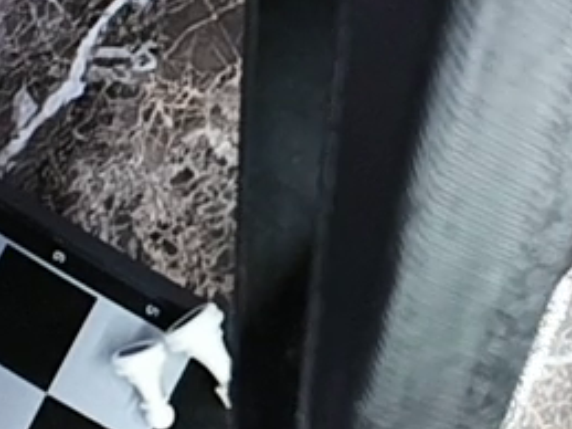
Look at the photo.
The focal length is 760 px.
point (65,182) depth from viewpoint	236 mm
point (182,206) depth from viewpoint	241 mm
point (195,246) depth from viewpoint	239 mm
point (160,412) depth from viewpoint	206 mm
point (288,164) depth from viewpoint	93 mm
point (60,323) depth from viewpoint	212 mm
